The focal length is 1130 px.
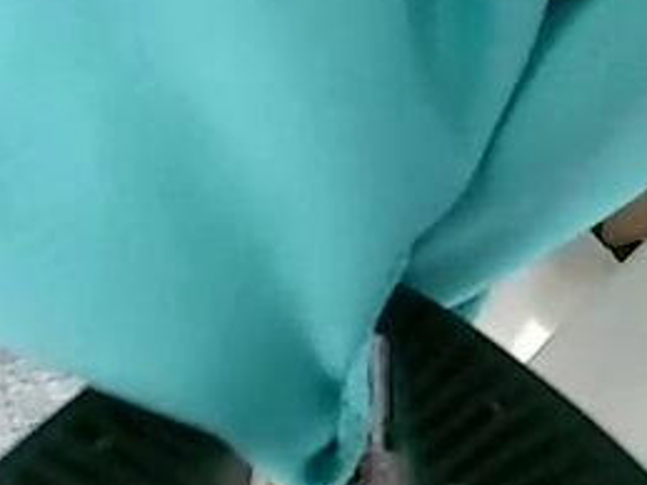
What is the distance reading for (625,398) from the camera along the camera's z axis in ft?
0.602

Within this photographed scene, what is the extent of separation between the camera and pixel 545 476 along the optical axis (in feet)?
0.319

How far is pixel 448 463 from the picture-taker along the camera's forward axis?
10.0 cm

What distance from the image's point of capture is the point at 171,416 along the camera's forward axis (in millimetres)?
109

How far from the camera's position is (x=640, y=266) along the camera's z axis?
0.194m

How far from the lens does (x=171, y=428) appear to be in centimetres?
10.7
